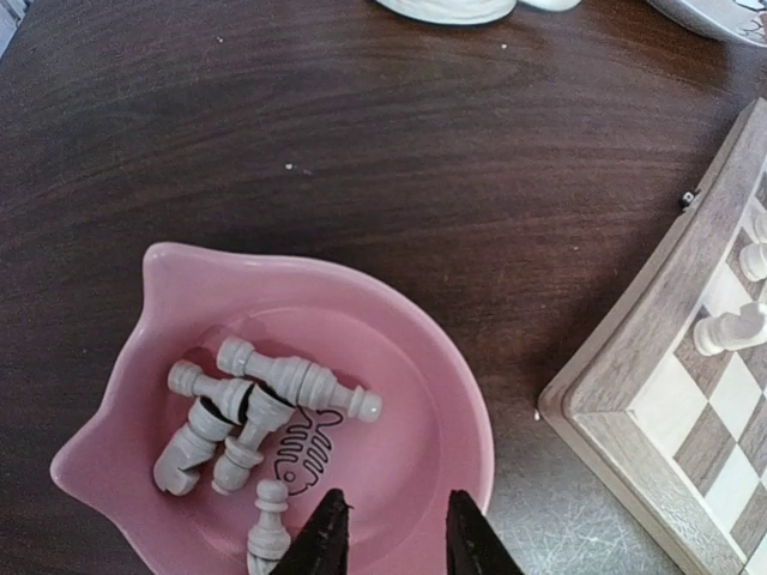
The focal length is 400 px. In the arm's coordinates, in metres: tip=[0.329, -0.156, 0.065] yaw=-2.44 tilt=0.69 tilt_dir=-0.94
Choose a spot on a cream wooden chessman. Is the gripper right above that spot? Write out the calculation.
Cream wooden chessman: at (300, 380)
Spot straight below the gripper: (392, 479)
Gap right in the picture ≈ -0.031 m
Gap up in the picture ≈ 0.035 m
Picture right, in the arm's axes = (cos(yaw), sin(yaw)) = (cos(-2.44), sin(-2.44)) = (-0.764, -0.645)
Picture up, in the arm's axes = (-sin(yaw), cos(yaw)) = (0.645, -0.764)
Move = gap right * picture right + gap up * picture up = -0.031 * (-0.764, -0.645) + 0.035 * (0.645, -0.764) = (0.046, -0.007) m
Goal = tip + move = (0.329, -0.156) + (0.046, -0.007) = (0.375, -0.163) m
Length of the move = sqrt(0.046^2 + (-0.007)^2) = 0.047 m
Lined up (within 0.02 m)? 0.047 >= 0.02, so no
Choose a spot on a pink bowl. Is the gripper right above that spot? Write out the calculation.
Pink bowl: at (324, 312)
Spot straight below the gripper: (392, 479)
Gap right in the picture ≈ -0.025 m
Gap up in the picture ≈ 0.060 m
Picture right, in the arm's axes = (cos(yaw), sin(yaw)) = (cos(-2.44), sin(-2.44)) = (-0.764, -0.645)
Picture up, in the arm's axes = (-sin(yaw), cos(yaw)) = (0.645, -0.764)
Move = gap right * picture right + gap up * picture up = -0.025 * (-0.764, -0.645) + 0.060 * (0.645, -0.764) = (0.058, -0.030) m
Goal = tip + move = (0.329, -0.156) + (0.058, -0.030) = (0.387, -0.186) m
Length of the move = sqrt(0.058^2 + (-0.030)^2) = 0.065 m
Lined up (within 0.02 m)? 0.065 >= 0.02, so no
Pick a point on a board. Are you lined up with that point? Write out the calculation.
Board: at (666, 419)
Spot straight below the gripper: (392, 479)
Gap right in the picture ≈ 0.108 m
Gap up in the picture ≈ 0.016 m
Picture right, in the arm's axes = (cos(yaw), sin(yaw)) = (cos(-2.44), sin(-2.44)) = (-0.764, -0.645)
Picture up, in the arm's axes = (-sin(yaw), cos(yaw)) = (0.645, -0.764)
Move = gap right * picture right + gap up * picture up = 0.108 * (-0.764, -0.645) + 0.016 * (0.645, -0.764) = (-0.072, -0.082) m
Goal = tip + move = (0.329, -0.156) + (-0.072, -0.082) = (0.257, -0.238) m
Length of the move = sqrt((-0.072)^2 + (-0.082)^2) = 0.109 m
Lined up (within 0.02 m)? 0.109 >= 0.02, so no
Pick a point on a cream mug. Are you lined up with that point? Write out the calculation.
Cream mug: at (438, 14)
Spot straight below the gripper: (392, 479)
Gap right in the picture ≈ 0.024 m
Gap up in the picture ≈ 0.231 m
Picture right, in the arm's axes = (cos(yaw), sin(yaw)) = (cos(-2.44), sin(-2.44)) = (-0.764, -0.645)
Picture up, in the arm's axes = (-sin(yaw), cos(yaw)) = (0.645, -0.764)
Move = gap right * picture right + gap up * picture up = 0.024 * (-0.764, -0.645) + 0.231 * (0.645, -0.764) = (0.131, -0.192) m
Goal = tip + move = (0.329, -0.156) + (0.131, -0.192) = (0.460, -0.348) m
Length of the move = sqrt(0.131^2 + (-0.192)^2) = 0.232 m
Lined up (within 0.02 m)? 0.232 >= 0.02, so no
